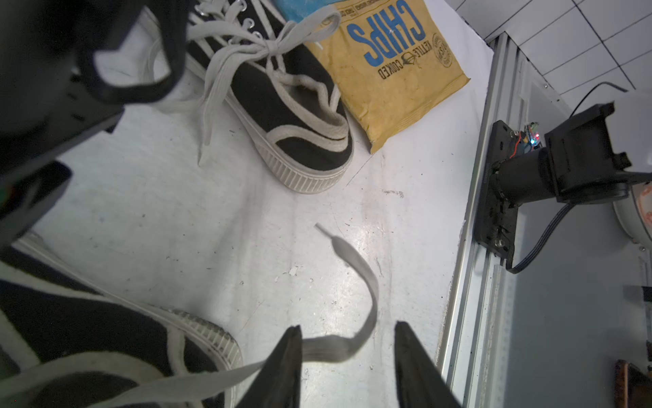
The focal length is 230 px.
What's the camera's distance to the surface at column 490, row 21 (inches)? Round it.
16
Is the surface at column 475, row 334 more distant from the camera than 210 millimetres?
yes
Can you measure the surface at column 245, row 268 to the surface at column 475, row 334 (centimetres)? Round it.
27
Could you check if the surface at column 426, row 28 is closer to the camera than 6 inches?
no
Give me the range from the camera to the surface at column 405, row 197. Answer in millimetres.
262
